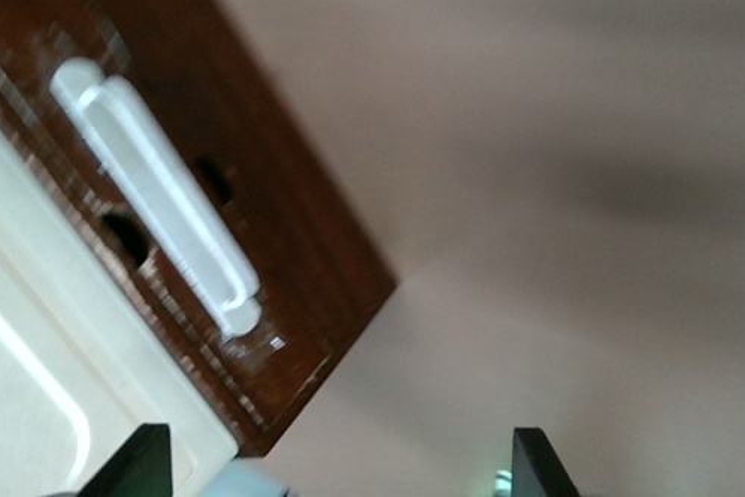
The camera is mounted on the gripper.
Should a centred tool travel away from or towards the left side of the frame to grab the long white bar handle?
Towards
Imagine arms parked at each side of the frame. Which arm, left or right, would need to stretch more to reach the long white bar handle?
Right
